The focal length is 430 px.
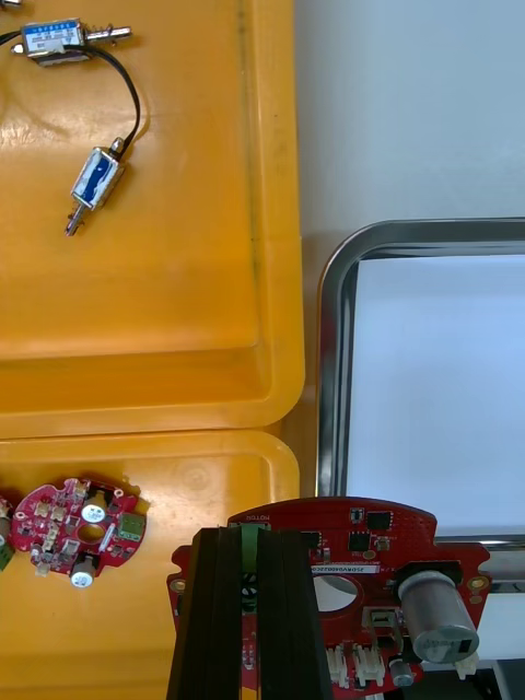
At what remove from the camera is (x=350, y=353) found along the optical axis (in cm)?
27.2

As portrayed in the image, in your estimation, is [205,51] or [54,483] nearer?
[205,51]

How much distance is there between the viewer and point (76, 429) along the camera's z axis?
220 mm

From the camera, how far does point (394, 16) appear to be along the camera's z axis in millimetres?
217

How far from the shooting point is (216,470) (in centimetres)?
30.2

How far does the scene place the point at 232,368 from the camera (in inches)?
9.78

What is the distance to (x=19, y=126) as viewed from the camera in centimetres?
23.1

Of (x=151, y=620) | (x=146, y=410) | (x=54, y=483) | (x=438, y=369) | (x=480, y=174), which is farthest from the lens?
(x=151, y=620)

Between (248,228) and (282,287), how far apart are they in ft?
0.230

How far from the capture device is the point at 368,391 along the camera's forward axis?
0.282 m

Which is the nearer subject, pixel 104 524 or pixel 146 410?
pixel 146 410

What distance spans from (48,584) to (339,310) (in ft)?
1.019

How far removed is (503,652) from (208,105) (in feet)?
1.555

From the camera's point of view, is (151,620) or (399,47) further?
(151,620)

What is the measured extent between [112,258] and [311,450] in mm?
180

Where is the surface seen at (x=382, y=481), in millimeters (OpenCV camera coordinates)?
(93, 101, 305)

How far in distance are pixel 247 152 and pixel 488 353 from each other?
0.638 ft

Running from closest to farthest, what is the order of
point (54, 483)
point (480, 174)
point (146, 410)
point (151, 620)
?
point (146, 410) < point (480, 174) < point (54, 483) < point (151, 620)

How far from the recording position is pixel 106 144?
0.235 m

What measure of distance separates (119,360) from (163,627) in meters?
0.239

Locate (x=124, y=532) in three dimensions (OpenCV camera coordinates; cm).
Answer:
(-8.9, 13.4, 29.6)

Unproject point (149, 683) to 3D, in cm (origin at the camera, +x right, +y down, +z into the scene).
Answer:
(-9.0, 30.0, 37.0)

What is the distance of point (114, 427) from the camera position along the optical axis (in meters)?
0.219
